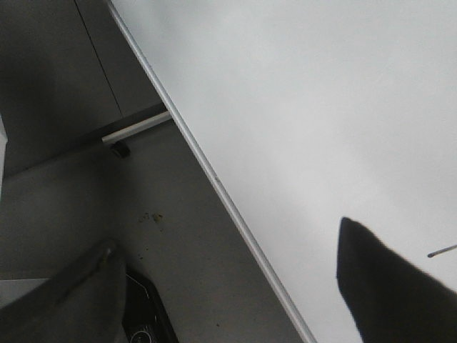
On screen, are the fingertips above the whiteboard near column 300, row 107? No.
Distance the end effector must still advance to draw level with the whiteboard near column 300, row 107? It's 28.1 cm.
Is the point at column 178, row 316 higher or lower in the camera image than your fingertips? In the camera image, the point at column 178, row 316 appears lower than the fingertips.
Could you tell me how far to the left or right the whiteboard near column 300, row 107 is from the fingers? Looks like 7.5 cm to the right.
